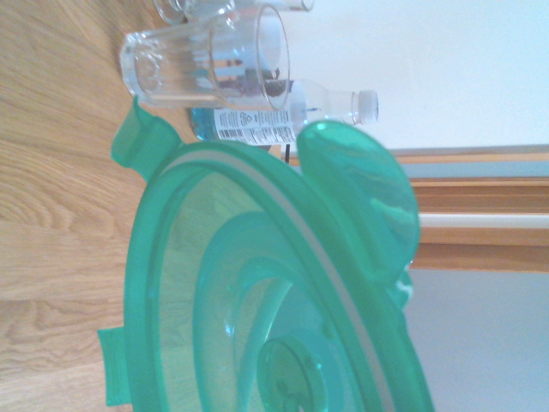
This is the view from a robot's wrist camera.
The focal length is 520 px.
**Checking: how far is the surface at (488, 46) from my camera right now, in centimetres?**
It's 78.1 centimetres away.

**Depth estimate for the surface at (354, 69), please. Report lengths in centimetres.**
The camera is 87.0 centimetres from the surface at (354, 69).

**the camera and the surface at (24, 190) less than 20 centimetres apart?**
No

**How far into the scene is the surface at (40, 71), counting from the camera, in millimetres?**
Around 391 millimetres.

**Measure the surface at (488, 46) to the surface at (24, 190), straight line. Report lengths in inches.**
Just about 26.7 inches.

